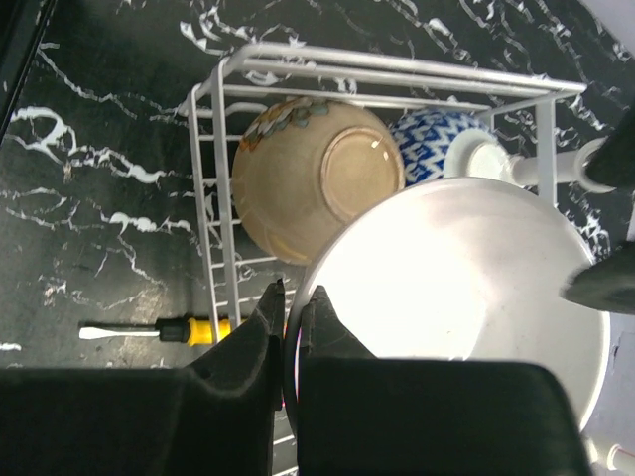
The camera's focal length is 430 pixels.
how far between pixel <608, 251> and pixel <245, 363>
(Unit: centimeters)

about 64.8 cm

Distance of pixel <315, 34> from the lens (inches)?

about 13.7 in

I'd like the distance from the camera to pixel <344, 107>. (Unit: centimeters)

about 25.3 cm

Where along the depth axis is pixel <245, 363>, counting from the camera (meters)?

about 0.078 m

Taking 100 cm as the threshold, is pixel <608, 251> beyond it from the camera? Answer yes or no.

no

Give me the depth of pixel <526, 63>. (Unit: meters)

about 0.474 m

